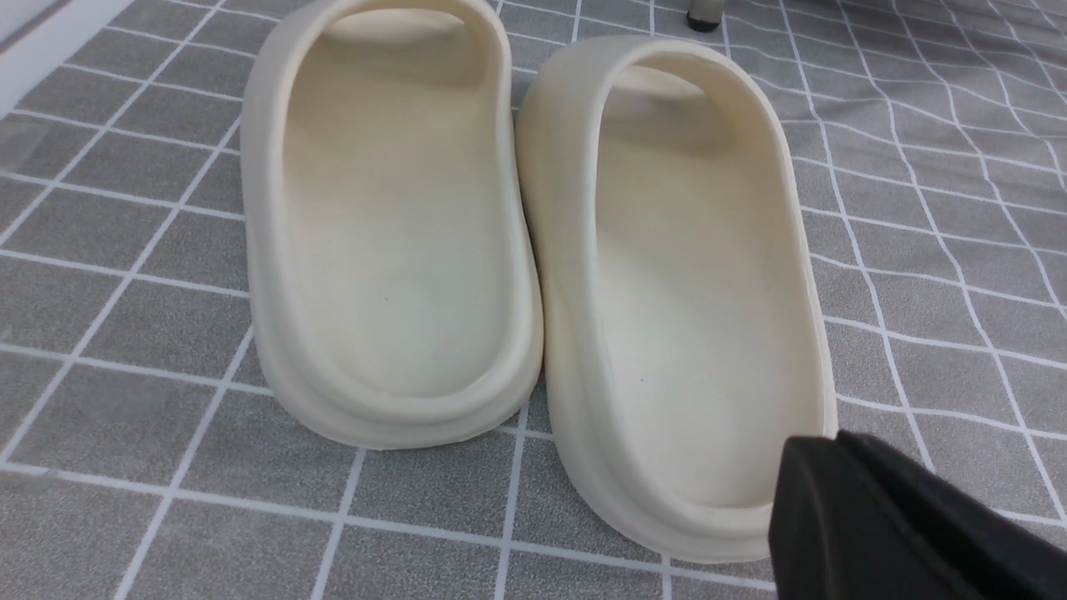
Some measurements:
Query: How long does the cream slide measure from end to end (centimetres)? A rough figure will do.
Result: 17
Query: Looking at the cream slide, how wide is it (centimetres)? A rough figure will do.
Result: 9
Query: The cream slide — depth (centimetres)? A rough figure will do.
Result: 28
